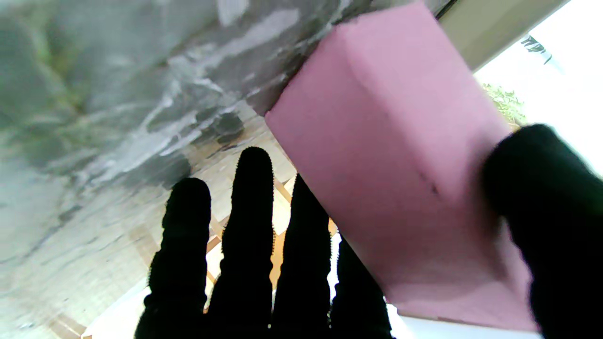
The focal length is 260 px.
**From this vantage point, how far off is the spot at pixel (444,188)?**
about 66 millimeters

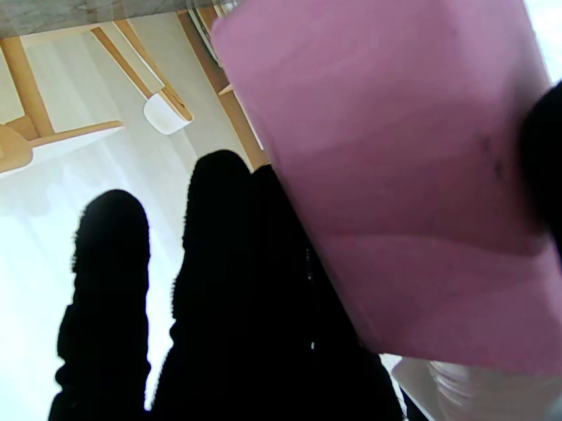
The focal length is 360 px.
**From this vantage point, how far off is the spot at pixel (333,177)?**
about 90 millimeters

